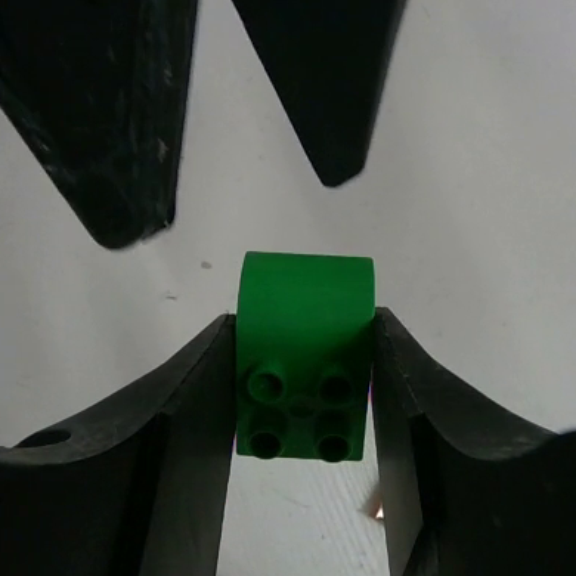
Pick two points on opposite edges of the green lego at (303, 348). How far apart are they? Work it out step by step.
Physical size ≈ 4.8 cm
Edge pixels: (299, 457), (308, 256)
Apparent size = √((308 − 299)² + (457 − 256)²) = 201 px
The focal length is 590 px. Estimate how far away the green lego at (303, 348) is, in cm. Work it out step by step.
Depth = focal length × physical size ÷ apparent size = 590 × 4.8 ÷ 201 = 14.1 cm
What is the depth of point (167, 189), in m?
0.09
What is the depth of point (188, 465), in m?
0.09
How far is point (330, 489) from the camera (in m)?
0.32
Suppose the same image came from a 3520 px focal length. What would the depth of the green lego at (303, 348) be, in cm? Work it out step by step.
Depth = focal length × physical size ÷ apparent size = 3520 × 4.8 ÷ 201 = 84.1 cm
